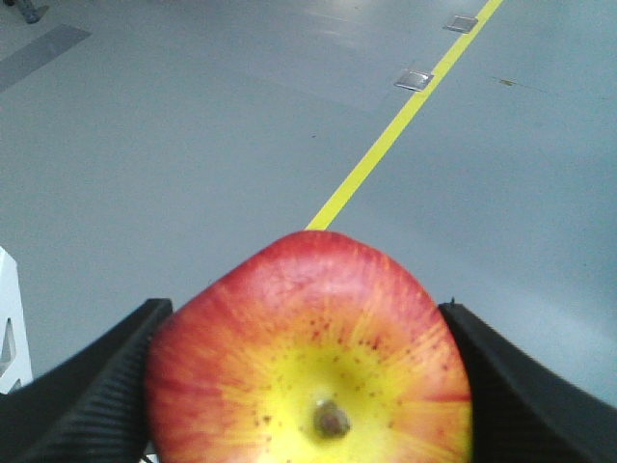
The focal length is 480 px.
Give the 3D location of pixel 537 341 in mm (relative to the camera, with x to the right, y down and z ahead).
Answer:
(549, 306, 1152)

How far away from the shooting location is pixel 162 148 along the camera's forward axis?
5.848ft

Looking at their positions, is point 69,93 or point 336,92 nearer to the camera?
point 336,92

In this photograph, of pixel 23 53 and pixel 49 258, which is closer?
pixel 49 258

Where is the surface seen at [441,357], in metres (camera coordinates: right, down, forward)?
(0.027, 0.030, 0.099)

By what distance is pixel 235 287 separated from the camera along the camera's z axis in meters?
0.102

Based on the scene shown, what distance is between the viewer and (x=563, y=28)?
6.502 ft

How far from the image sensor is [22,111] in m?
2.048

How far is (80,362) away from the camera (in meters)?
0.090

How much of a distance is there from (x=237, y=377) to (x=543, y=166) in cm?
161.3

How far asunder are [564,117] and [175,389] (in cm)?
182.9

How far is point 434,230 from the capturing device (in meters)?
1.400

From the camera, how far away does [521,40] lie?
1963mm

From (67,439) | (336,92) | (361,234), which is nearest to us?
(67,439)

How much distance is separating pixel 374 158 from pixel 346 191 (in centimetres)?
17.5

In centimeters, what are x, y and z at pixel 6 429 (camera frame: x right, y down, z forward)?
(-4.3, 3.1, 6.8)

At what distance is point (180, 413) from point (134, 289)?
138.9cm

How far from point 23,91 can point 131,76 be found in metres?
0.494

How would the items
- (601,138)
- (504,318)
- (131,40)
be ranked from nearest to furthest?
(504,318) → (601,138) → (131,40)

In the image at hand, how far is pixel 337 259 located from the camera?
4.10 inches

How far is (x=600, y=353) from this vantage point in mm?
1115

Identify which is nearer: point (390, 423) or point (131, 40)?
point (390, 423)

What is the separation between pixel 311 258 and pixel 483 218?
140.1cm
